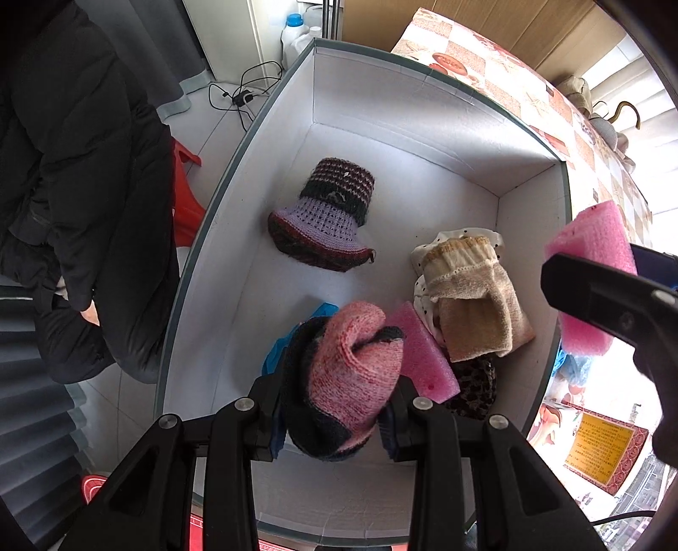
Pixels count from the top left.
Input: From the camera, how far is the surface at [302, 112]?
Output: 0.162m
Input: Quick one: depth of the surface at [169, 269]?
Output: 0.329m
Input: Is the surface at [324, 174] or is the surface at [245, 360] the farther one from the camera?
Output: the surface at [245, 360]
Input: please estimate depth for the surface at [351, 286]
Output: 0.199m
Input: Can you tell how far the surface at [203, 411] is from the camera?
Output: 0.162m
Input: Depth of the surface at [368, 223] from the viewer?
Output: 0.203m
